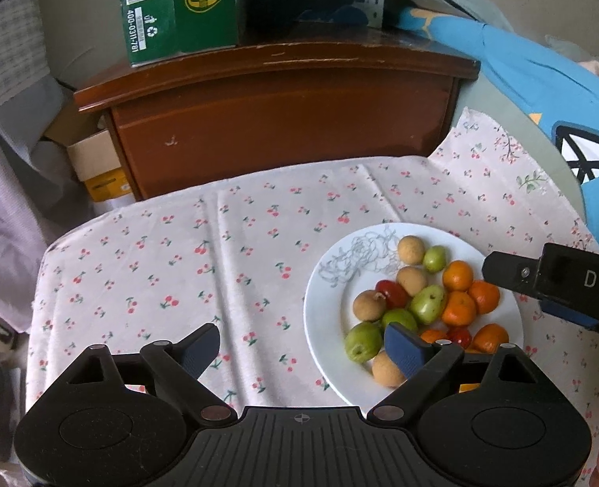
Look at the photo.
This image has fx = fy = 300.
Looking at this photo, what's the depth of the cherry-print cloth located at (164,279)? Answer in cm. Answer: 26 cm
Find the depth of the white plate located at (322,298). Answer in cm. Answer: 24 cm
Which has the larger depth value, the brown wooden cabinet located at (283,132) or the green carton located at (176,18)? Answer: the brown wooden cabinet
